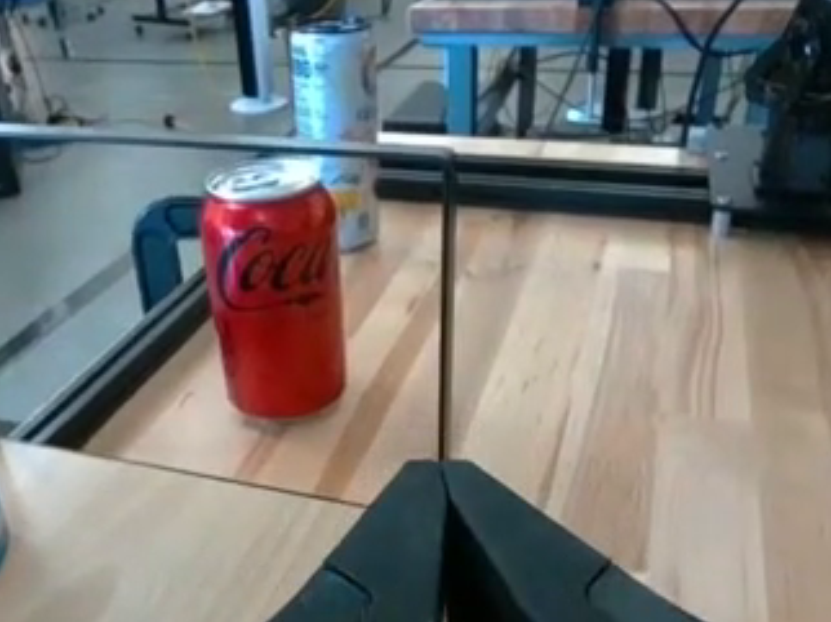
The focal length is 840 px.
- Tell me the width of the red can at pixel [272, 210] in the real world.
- The real-world width of the red can at pixel [272, 210] is close to 62 mm.
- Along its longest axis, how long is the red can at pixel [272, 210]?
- The longest measurement of the red can at pixel [272, 210] is around 127 mm.
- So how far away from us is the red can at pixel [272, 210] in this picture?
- The range from the camera to the red can at pixel [272, 210] is 378 mm.
